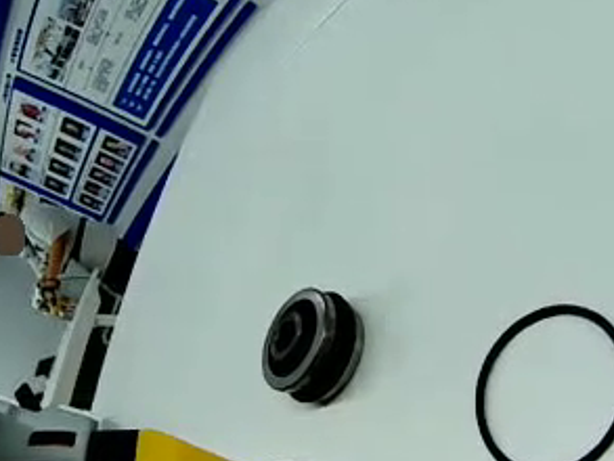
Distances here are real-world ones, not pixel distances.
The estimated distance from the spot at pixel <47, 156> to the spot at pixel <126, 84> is 103.4 centimeters.
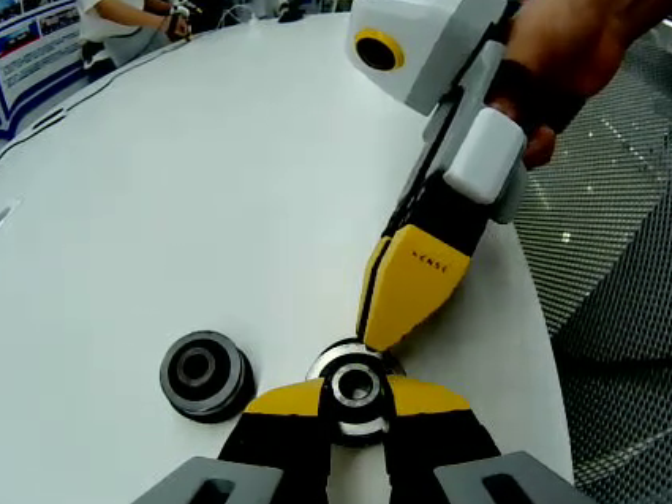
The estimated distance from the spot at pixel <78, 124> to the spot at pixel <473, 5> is 73.7 centimeters.
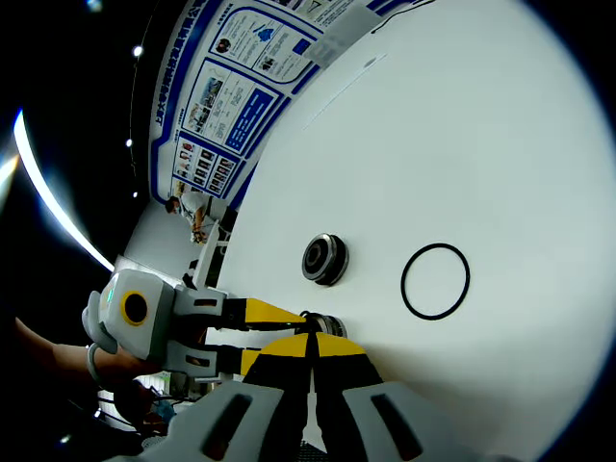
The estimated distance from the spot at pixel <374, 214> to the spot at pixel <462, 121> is 11.1 centimeters.
